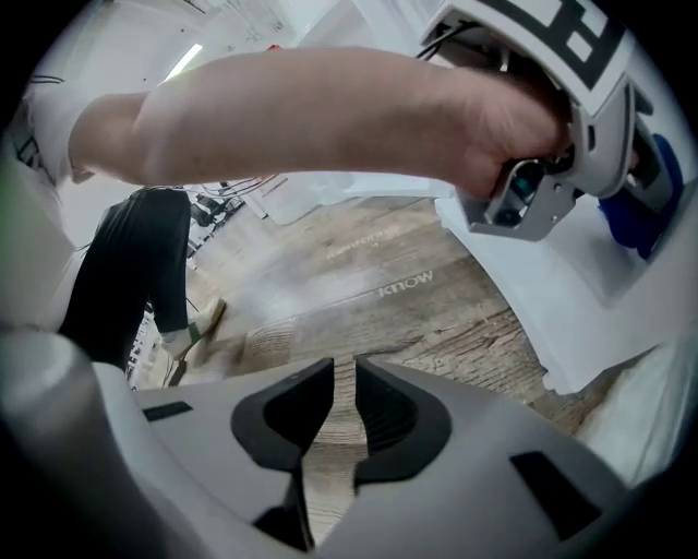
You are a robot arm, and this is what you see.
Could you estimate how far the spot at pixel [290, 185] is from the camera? I'd say 54.3 centimetres.
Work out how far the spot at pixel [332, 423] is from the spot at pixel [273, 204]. approx 69.2 centimetres
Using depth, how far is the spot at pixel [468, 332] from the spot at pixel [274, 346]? Best guess: 31.1 centimetres.
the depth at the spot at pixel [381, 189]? It's roughly 32.2 centimetres from the lens.
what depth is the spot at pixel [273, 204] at I'd estimate 59.1 centimetres.
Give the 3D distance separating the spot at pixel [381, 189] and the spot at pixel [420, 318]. About 26.9 centimetres.
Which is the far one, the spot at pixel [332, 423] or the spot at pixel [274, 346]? The spot at pixel [274, 346] is more distant.
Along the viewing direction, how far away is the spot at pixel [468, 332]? Around 15.9 centimetres.
